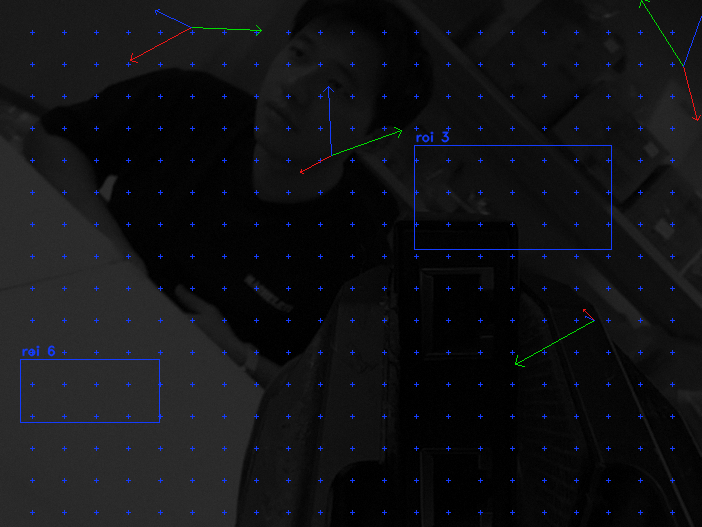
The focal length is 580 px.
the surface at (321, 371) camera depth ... 7.2 cm
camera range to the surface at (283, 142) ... 74.7 cm
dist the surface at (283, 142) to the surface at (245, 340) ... 29.1 cm
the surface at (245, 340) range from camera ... 84.5 cm
